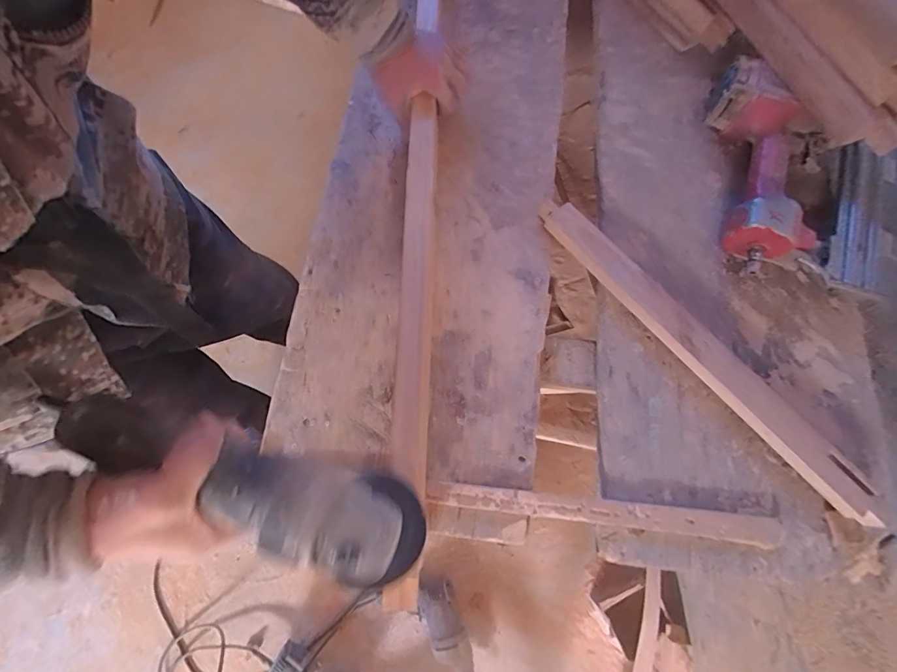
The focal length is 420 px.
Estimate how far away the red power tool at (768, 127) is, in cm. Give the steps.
Opposite edges: (747, 55), (772, 262)
True size across the line of sight ~ 26.9 cm
Apparent size = sqrt((772 - 747)**2 + (262 - 55)**2) = 209 px
Depth = focal length * true size / apparent size = 420 * 26.9 / 209 = 54.1 cm
